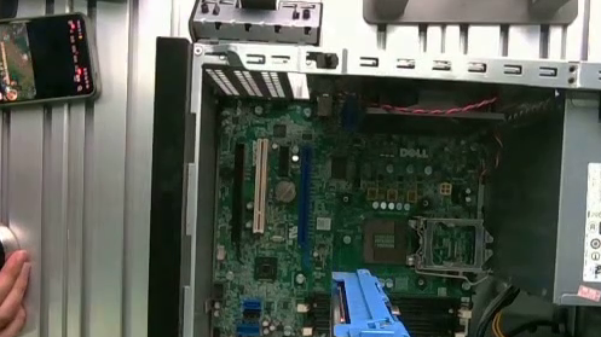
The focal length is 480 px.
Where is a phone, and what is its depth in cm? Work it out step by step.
Location: (15, 62)
Endpoints: (16, 20), (25, 104)
Span in pixels = sqrt((25 - 16)^2 + (104 - 20)^2) = 84 px
Real span: about 7.8 cm
Depth = focal length * real span / span in pixels = 480 * 7.8 / 84 = 44.6 cm
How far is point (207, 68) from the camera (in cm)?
31.2
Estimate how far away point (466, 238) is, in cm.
45.3
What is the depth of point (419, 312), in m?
0.452
